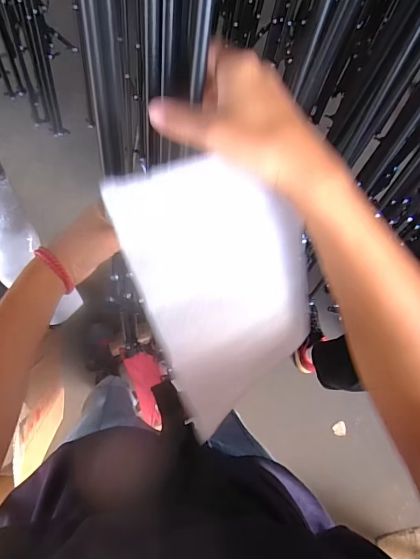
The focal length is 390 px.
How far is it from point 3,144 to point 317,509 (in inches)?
51.08

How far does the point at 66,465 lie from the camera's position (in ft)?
1.201

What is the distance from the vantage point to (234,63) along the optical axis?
9.40 inches

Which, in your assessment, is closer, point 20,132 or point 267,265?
point 267,265

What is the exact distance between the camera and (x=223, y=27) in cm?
75.7

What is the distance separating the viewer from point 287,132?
230 mm

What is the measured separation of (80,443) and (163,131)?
293 mm

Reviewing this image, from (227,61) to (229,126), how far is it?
43 millimetres

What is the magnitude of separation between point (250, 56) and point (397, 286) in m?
0.165

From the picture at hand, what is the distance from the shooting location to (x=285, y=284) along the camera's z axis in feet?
0.907

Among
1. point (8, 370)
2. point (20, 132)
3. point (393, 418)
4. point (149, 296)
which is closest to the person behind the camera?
point (149, 296)

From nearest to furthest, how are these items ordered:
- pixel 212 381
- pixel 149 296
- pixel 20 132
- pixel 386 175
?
pixel 149 296, pixel 212 381, pixel 386 175, pixel 20 132

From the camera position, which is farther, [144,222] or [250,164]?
[250,164]

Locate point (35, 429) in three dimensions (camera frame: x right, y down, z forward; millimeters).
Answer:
(-360, 310, 809)

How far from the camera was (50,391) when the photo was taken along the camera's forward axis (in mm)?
907

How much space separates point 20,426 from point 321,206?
67.6cm

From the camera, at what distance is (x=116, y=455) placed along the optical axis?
34.8cm

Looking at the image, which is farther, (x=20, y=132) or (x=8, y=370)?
(x=20, y=132)

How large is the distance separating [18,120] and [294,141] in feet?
4.057

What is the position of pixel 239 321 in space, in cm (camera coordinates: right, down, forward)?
(1.9, 2.6, 24.9)

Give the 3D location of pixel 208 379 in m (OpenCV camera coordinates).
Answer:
(-0.001, 0.057, 0.224)

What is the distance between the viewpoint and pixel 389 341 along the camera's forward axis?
0.239 m

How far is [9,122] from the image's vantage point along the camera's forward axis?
3.932ft
